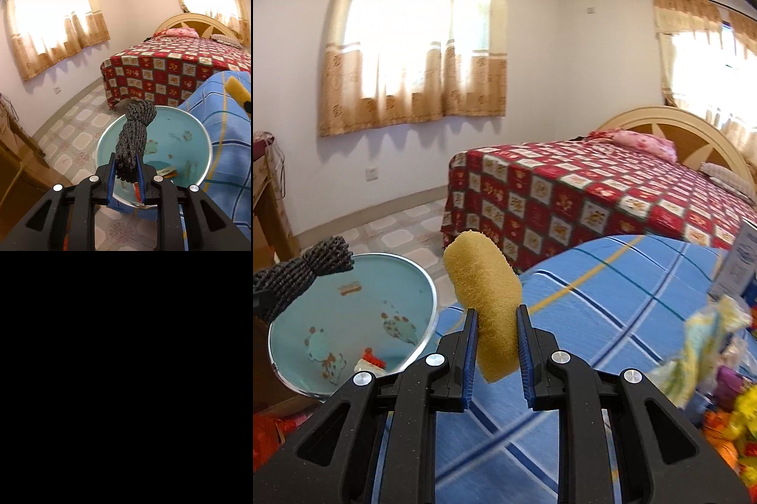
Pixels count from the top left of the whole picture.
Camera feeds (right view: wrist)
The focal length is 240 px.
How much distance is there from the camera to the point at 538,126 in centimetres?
242.3

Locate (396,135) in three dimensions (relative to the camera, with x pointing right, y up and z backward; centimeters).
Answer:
(-76.9, 83.8, -143.6)

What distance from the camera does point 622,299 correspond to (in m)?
0.245

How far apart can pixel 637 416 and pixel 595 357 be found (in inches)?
6.09

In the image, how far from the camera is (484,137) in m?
2.010

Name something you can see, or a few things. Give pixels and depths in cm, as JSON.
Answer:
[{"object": "yellow sponge", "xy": [488, 283], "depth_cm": 12.0}, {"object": "blue checked cloth", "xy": [593, 310], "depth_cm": 22.8}]

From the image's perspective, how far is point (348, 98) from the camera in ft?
3.270

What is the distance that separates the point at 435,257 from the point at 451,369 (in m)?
1.275

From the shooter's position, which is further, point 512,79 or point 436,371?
point 512,79

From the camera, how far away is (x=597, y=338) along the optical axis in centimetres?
20.1

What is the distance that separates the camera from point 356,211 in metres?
1.484

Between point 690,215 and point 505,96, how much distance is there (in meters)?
1.872

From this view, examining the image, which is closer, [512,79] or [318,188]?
[318,188]

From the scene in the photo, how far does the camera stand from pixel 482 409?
0.458 ft

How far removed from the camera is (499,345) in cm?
10.6

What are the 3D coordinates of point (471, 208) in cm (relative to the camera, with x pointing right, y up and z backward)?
(-14.9, 19.6, -107.5)

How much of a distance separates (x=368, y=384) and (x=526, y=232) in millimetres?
835

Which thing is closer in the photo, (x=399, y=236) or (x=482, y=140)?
(x=399, y=236)
